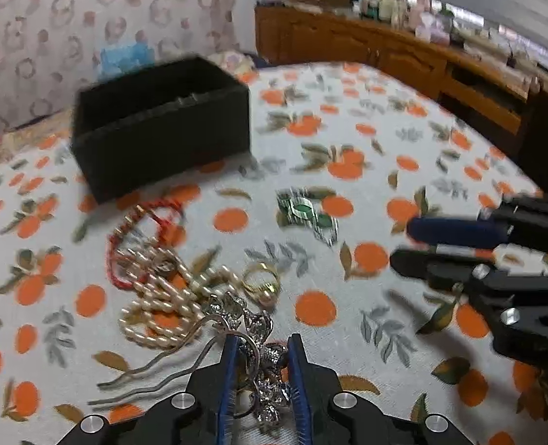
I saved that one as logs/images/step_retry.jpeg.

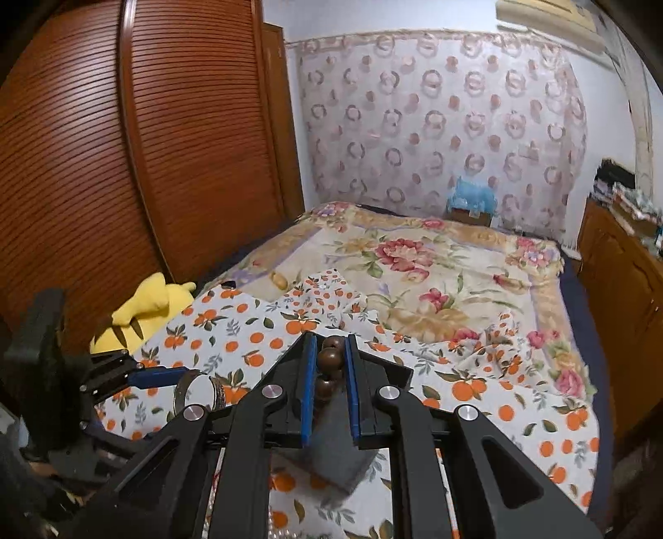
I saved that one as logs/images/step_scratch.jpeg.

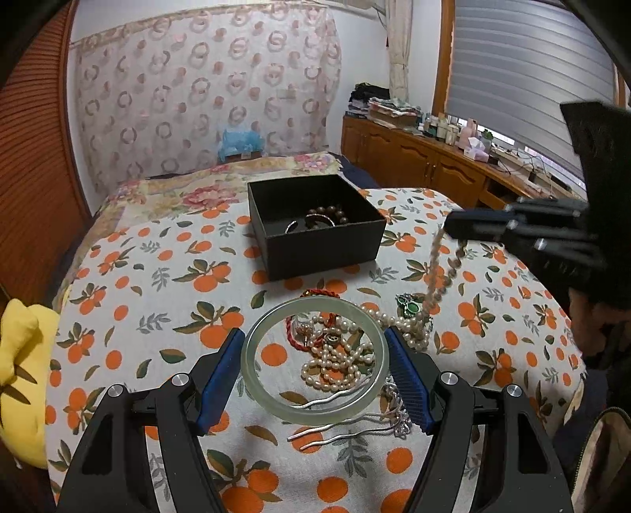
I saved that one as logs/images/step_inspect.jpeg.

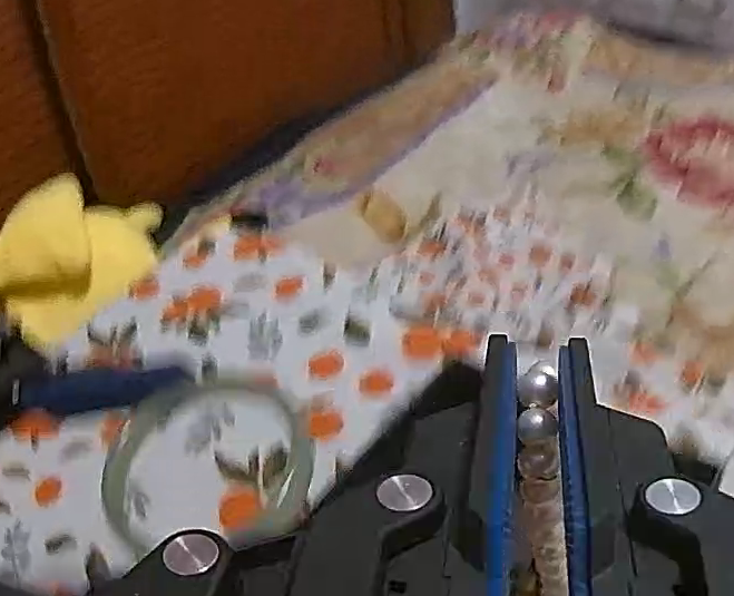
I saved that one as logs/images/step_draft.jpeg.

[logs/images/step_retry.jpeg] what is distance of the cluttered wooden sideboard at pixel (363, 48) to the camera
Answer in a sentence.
The distance between the lens and the cluttered wooden sideboard at pixel (363, 48) is 51.9 inches.
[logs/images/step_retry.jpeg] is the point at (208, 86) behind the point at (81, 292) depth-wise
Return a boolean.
True
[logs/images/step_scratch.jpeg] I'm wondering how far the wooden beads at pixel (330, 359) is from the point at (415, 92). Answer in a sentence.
The estimated distance from the wooden beads at pixel (330, 359) to the point at (415, 92) is 79.4 inches.
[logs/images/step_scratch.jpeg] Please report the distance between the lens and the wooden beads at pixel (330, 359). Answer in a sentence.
The distance between the camera and the wooden beads at pixel (330, 359) comes out to 4.4 inches.
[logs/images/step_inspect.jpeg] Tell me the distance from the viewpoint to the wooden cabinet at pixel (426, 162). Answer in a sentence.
In camera coordinates, the wooden cabinet at pixel (426, 162) has a depth of 53.7 inches.
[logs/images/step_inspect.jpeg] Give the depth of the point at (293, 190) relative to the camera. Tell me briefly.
The point at (293, 190) is at a depth of 12.4 inches.
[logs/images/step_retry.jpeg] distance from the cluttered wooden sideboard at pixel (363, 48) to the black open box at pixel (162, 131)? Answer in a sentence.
The black open box at pixel (162, 131) lies at a distance from the cluttered wooden sideboard at pixel (363, 48) of about 59.3 inches.
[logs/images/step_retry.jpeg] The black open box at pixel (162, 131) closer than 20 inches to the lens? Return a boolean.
True
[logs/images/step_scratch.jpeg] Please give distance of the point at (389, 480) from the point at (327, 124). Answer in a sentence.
As the crow flies, the point at (389, 480) to the point at (327, 124) is 89.0 inches.
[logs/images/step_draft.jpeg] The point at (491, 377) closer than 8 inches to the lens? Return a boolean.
True
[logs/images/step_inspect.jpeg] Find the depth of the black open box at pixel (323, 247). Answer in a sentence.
In camera coordinates, the black open box at pixel (323, 247) has a depth of 9.3 inches.
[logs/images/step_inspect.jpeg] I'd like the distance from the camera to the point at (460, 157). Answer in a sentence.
Seen from the camera, the point at (460, 157) lies at a depth of 44.2 inches.
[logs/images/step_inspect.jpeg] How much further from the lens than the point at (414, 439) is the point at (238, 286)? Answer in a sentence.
Compared with the point at (414, 439), the point at (238, 286) is farther from the lens by 4.0 inches.
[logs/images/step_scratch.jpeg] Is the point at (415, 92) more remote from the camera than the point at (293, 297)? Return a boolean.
True
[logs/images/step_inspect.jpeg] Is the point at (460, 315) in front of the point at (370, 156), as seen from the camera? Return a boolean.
True
